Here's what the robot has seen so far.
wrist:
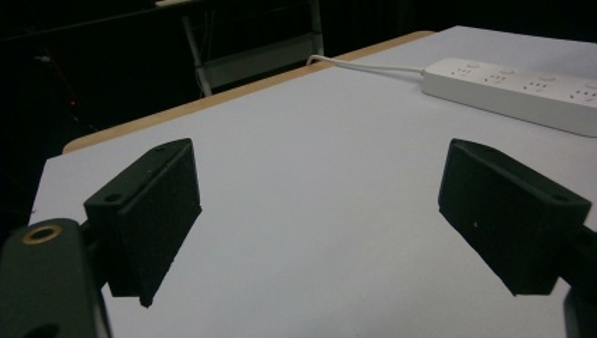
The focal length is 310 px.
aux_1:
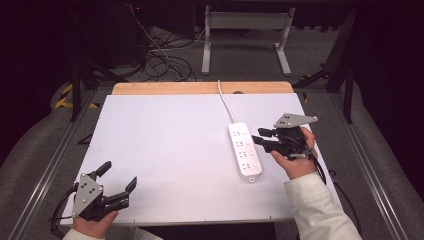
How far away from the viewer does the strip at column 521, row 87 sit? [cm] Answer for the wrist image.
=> 33.8 cm
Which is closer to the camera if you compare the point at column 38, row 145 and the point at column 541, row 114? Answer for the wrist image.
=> The point at column 541, row 114
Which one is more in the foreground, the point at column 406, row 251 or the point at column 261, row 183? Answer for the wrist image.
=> The point at column 406, row 251
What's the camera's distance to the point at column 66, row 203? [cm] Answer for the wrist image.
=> 33.3 cm
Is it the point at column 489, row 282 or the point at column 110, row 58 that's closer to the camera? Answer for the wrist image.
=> The point at column 489, row 282
